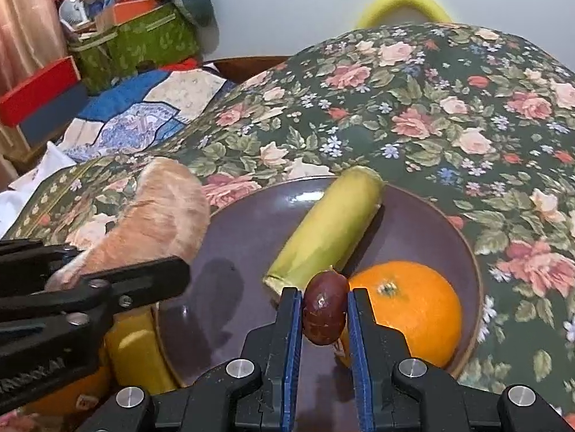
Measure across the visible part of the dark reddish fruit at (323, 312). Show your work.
Real size: about 2.6 cm
Opposite edges: (321, 345), (328, 269)
Size in the image = sqrt((328 - 321)^2 + (345 - 269)^2) = 76 px
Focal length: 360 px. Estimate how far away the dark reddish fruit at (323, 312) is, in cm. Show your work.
Distance = focal length * real size / size in the image = 360 * 2.6 / 76 = 12.3 cm
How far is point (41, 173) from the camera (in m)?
0.628
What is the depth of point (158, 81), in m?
0.916
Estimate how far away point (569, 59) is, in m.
1.030
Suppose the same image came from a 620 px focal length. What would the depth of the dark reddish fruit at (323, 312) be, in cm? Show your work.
Distance = focal length * real size / size in the image = 620 * 2.6 / 76 = 21.2 cm
